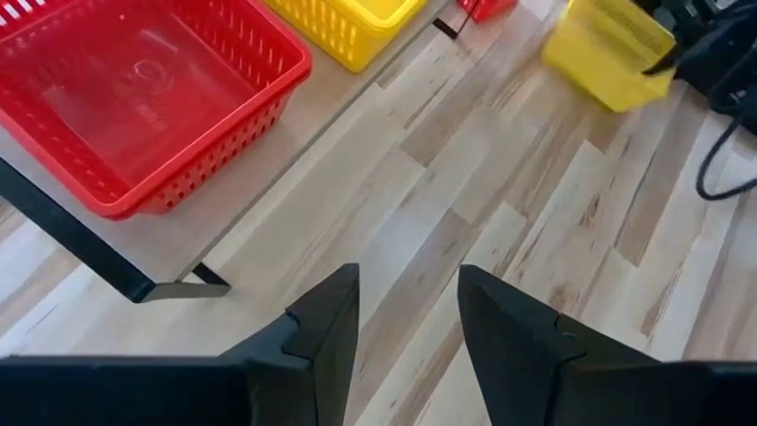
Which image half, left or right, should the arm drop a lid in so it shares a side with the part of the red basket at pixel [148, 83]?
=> Left.
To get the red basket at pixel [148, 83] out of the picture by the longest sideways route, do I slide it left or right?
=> Right.
